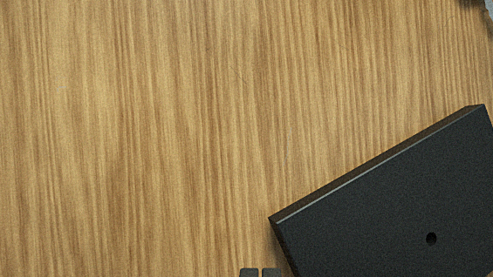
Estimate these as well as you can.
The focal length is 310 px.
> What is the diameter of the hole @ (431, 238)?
0.2 inches
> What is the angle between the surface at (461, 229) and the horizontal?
0°
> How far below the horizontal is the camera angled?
75°
